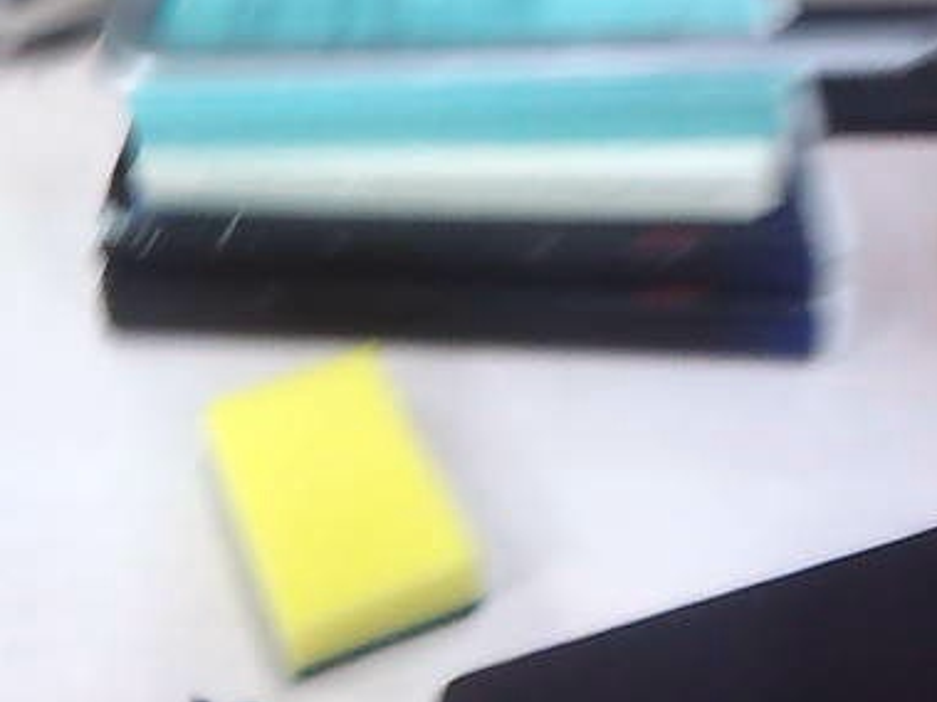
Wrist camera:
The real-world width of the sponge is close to 0.070 m.
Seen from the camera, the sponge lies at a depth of 0.366 m.
